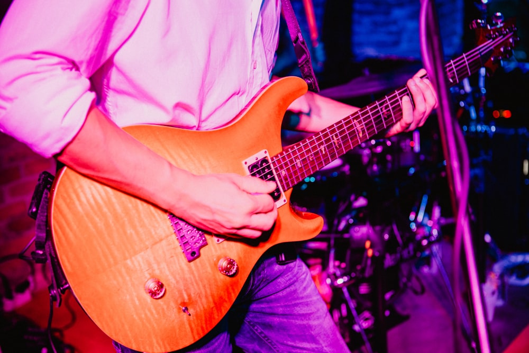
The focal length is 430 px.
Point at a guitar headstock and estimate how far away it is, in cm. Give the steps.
Location: (498, 37)
Endpoints: (495, 13), (495, 70)
Size in pixels = 70 - 13 = 57 px
Physical size ~ 12.9 cm
Depth = focal length * physical size / size in pixels = 430 * 12.9 / 57 = 97.3 cm
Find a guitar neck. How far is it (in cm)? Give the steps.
Location: (365, 121)
Endpoints: (278, 174), (511, 35)
Size in pixels = sqrt((511 - 278)**2 + (174 - 35)**2) = 271 px
Physical size ~ 50.9 cm
Depth = focal length * physical size / size in pixels = 430 * 50.9 / 271 = 80.8 cm
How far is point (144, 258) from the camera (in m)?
0.595
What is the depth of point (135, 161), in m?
0.561
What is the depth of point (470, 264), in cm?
44.1
